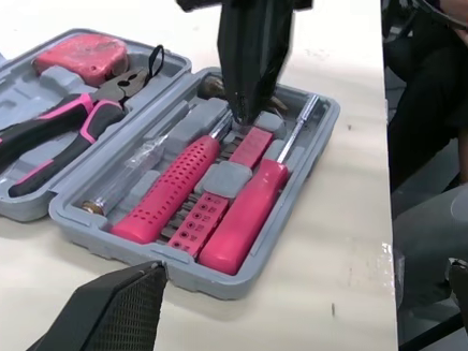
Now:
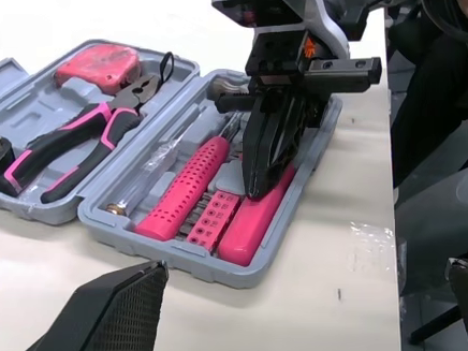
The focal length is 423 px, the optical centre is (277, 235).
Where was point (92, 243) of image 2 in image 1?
[63, 243]
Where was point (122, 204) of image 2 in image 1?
[100, 202]
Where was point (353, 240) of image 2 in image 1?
[348, 253]
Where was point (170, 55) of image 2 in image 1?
[160, 48]
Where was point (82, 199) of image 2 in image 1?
[54, 194]
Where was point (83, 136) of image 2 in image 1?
[61, 128]
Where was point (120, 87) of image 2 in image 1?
[105, 79]
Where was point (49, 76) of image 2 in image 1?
[28, 63]
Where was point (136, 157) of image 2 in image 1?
[118, 152]
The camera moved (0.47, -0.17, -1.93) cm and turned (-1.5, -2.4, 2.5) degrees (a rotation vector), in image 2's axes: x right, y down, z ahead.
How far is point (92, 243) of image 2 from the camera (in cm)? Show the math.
Match in image 1: (63, 243)
Lens distortion: small
Corrected for the turn = (63, 243) rotated by (1.5, 2.4, -2.5) degrees = (85, 241)
Disparity in x = 85 − 92 = -7 px, too small to triangulate
Depth ≈ 24.5 cm
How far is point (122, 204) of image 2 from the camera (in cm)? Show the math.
Match in image 1: (100, 202)
Lens distortion: small
Corrected for the turn = (100, 202) rotated by (1.5, 2.4, -2.5) degrees = (119, 199)
Disparity in y = 199 − 204 = -5 px, too small to triangulate
Depth ≈ 25.1 cm
